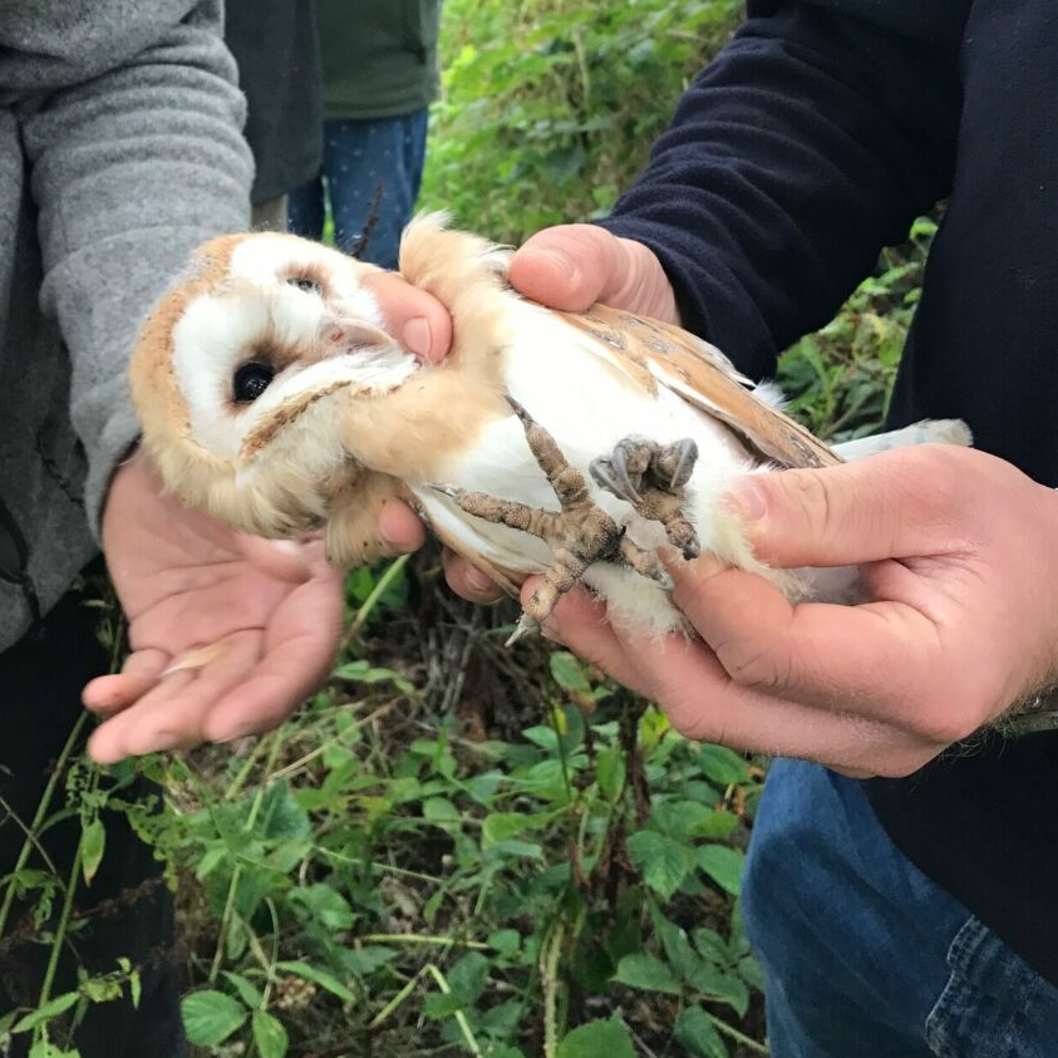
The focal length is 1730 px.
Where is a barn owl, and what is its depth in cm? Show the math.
Pixel: (464, 427)
Opposite edges: (137, 350), (965, 441)
Size in pixels = sqrt((965 - 137)^2 + (441 - 350)^2) = 833 px
Physical size ≈ 25.0 cm
Depth = focal length * physical size / size in pixels = 1730 * 25.0 / 833 = 51.9 cm
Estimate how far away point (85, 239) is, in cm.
58.4
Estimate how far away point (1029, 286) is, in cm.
48.9
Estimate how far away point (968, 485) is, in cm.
43.8
